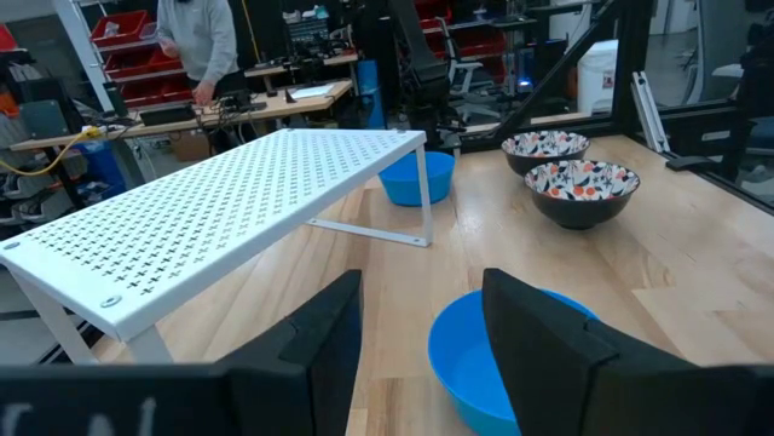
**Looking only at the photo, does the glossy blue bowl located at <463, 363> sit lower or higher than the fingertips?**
lower

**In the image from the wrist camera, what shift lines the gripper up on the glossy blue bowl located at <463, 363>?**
0.04 metres to the right; 0.15 metres down

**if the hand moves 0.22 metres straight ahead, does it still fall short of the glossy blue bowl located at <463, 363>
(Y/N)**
N

